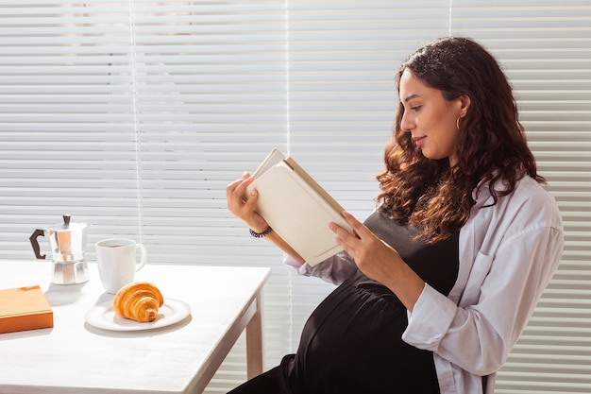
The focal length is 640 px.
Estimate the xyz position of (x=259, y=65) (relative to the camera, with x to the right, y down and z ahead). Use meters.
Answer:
(-0.11, -0.40, 1.98)

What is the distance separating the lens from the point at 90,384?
3.63 feet

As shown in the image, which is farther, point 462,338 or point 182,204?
point 182,204

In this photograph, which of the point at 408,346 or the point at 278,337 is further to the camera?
the point at 278,337

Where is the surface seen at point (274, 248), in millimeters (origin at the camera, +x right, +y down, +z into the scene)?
(-69, 168, 2076)

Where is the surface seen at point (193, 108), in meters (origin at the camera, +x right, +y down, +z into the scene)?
(-0.32, -0.28, 2.03)

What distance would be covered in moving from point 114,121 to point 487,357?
138cm

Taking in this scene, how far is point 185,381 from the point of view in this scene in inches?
44.0

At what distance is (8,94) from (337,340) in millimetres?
1411

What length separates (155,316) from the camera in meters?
1.38

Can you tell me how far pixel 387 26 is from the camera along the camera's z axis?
6.24ft

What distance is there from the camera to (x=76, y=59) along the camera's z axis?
2.06 meters

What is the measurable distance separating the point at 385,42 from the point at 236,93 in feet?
1.58

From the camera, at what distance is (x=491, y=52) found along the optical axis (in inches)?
74.4

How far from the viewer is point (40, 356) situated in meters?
1.22

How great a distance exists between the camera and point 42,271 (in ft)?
5.80

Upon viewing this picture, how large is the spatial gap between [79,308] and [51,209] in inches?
30.6

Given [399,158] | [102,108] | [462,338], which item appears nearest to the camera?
[462,338]

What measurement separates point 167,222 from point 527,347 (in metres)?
1.21

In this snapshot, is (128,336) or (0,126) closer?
(128,336)

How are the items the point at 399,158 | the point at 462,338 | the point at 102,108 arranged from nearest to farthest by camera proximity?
the point at 462,338 < the point at 399,158 < the point at 102,108

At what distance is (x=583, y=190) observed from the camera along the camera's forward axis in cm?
193

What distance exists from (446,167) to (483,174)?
22 cm
